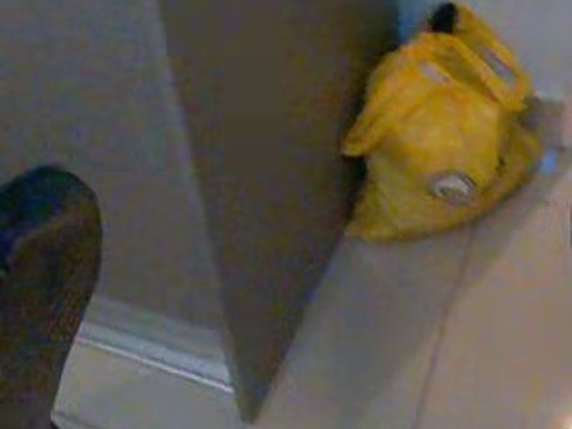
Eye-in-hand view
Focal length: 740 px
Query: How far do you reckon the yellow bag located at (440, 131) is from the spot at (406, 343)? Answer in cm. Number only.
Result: 26.4
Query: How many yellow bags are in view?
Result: Just one
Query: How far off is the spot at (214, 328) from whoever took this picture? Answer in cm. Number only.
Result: 88.3
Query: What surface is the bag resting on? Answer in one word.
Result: Floor
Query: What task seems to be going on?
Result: Possibly reaching for a bag
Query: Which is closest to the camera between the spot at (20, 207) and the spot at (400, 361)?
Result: spot at (20, 207)
